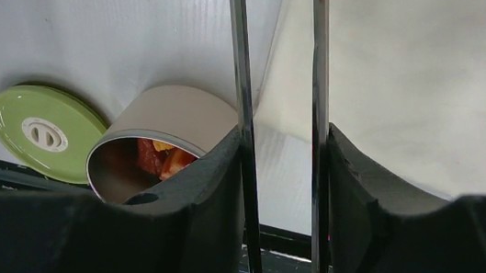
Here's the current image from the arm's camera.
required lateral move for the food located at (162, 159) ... left
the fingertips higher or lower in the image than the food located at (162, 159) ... higher
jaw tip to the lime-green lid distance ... 27.6 cm
